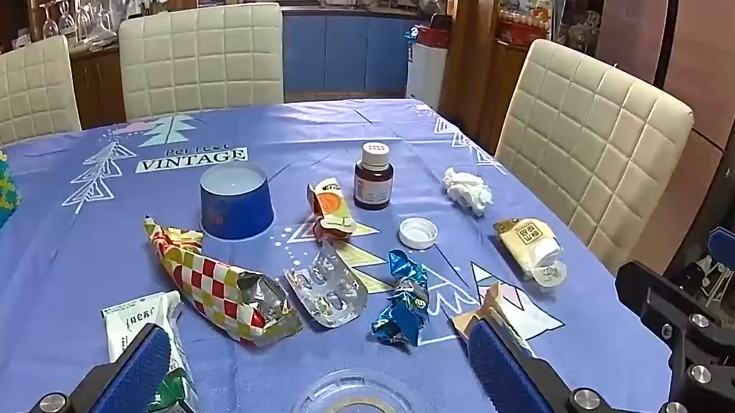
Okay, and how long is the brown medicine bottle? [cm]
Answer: 7.6
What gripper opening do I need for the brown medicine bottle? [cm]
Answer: 4.3
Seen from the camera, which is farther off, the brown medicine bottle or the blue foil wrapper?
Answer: brown medicine bottle
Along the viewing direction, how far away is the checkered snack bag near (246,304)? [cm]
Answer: 26.3
